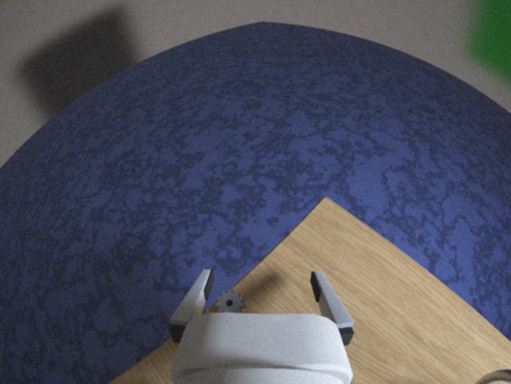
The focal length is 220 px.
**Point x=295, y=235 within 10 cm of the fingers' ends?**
yes

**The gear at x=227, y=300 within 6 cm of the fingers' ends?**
yes

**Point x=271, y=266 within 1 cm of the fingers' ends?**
no

